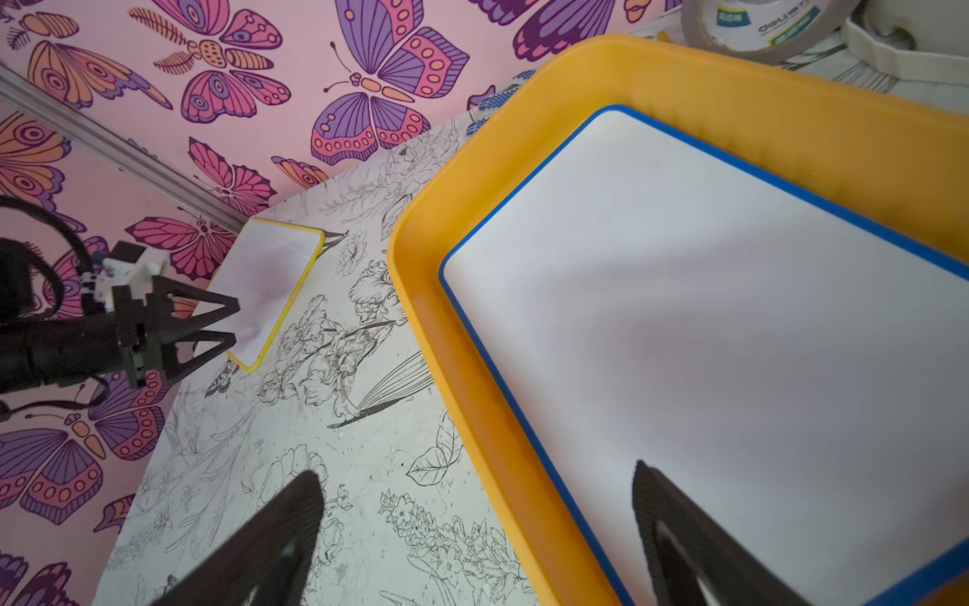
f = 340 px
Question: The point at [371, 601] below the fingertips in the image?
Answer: Yes.

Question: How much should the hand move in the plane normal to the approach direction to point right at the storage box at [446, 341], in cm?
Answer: It's 2.4 cm left and 5.2 cm down.

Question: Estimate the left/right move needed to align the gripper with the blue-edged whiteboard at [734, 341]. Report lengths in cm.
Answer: Probably 14.3 cm right.

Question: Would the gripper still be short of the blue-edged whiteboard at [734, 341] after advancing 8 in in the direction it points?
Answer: no

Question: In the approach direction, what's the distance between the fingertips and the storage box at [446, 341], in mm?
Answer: Around 150 mm forward.

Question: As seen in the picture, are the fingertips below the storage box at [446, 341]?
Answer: Yes.

